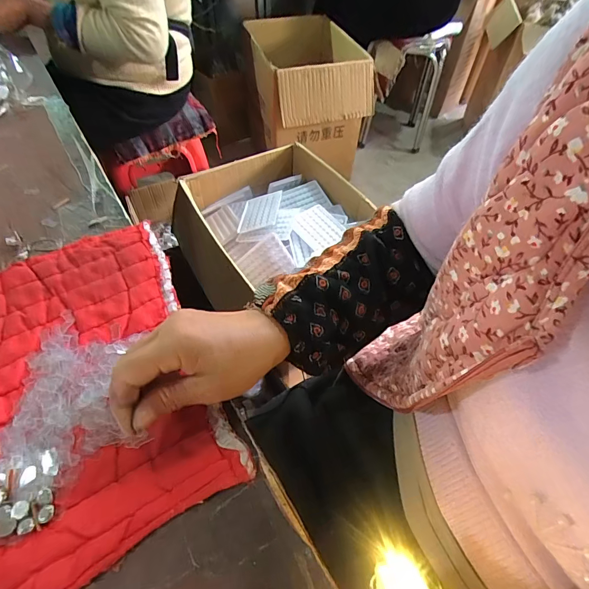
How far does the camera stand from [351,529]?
0.33 metres

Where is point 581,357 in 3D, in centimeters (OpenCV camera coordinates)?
(14.2, 3.1, 18.4)

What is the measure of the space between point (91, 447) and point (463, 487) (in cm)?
28.0

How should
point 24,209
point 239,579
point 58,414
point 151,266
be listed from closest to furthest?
point 239,579, point 58,414, point 151,266, point 24,209

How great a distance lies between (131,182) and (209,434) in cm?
110.2

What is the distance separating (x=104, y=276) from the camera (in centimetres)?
38.4

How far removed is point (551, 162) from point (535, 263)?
46mm

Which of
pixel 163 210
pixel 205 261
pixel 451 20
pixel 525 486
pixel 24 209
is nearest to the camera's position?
pixel 525 486

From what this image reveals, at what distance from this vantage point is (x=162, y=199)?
3.915 ft

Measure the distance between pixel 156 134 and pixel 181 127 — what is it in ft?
0.25

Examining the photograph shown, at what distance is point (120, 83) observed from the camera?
3.097 ft

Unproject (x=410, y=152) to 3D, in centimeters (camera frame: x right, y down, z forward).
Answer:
(59.5, -72.8, 191.3)

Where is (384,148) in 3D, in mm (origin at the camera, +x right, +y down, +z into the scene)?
(457, -741, 1889)

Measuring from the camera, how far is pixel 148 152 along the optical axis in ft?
3.60

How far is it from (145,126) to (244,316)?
0.98 m

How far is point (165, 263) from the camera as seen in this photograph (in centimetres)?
39.9

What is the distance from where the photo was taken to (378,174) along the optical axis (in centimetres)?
189.0

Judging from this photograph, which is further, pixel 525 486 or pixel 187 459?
pixel 187 459

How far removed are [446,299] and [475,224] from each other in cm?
5.1

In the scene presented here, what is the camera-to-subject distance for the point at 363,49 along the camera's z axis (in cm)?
166.8

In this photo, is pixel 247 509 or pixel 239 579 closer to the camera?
pixel 239 579

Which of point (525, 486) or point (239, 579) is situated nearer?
point (525, 486)

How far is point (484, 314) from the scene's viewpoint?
0.647 ft
